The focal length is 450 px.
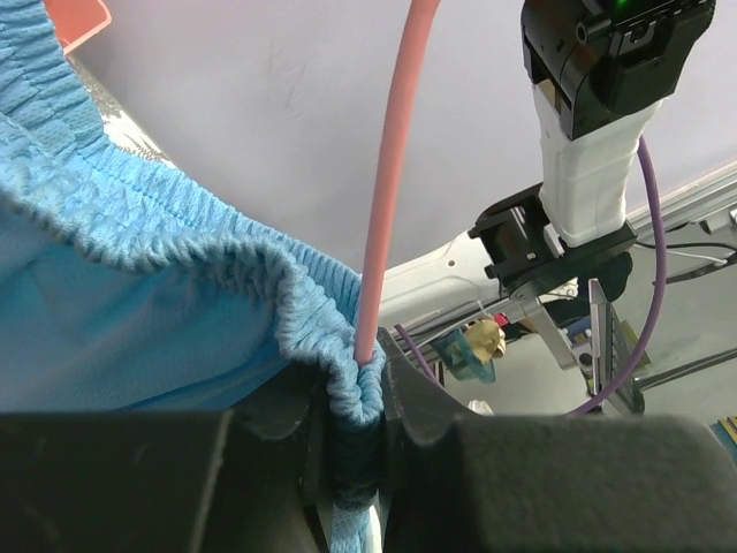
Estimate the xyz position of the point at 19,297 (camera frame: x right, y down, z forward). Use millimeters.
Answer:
(-120, 6, 157)

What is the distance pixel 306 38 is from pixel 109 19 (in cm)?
24.1

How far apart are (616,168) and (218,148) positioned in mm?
559

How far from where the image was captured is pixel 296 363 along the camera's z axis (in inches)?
4.14

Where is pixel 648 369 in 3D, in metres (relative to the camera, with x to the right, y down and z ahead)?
(1.796, 0.549, 2.771)

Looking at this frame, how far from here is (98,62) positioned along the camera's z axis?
62.9 centimetres

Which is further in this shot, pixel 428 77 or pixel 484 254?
pixel 428 77

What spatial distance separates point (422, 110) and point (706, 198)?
43.5cm

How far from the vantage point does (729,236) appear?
2.152ft

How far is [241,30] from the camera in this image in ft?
1.968

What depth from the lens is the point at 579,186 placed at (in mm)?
329

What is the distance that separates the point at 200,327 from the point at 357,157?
0.576 m

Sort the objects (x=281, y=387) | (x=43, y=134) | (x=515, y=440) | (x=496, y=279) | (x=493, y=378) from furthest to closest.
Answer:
(x=493, y=378), (x=496, y=279), (x=43, y=134), (x=281, y=387), (x=515, y=440)

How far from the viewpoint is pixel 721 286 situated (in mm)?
2590

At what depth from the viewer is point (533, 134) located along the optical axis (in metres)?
0.648

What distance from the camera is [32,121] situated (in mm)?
148

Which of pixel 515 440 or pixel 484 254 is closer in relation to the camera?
pixel 515 440

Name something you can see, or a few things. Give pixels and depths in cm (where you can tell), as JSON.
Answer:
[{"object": "gathered elastic waistband", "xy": [173, 248], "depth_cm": 13.0}, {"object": "pink hanger wire", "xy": [386, 207]}]
